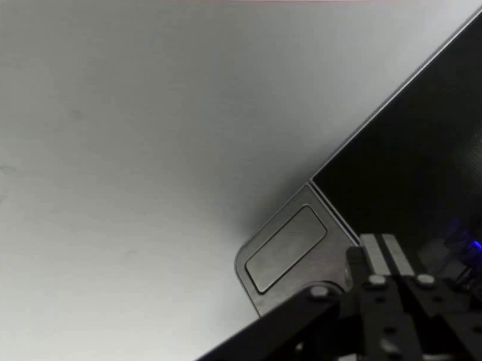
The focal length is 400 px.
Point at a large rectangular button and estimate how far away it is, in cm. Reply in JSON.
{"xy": [285, 250], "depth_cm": 25.5}
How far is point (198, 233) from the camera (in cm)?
26.3
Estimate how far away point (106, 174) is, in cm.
20.0
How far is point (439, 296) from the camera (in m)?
0.119
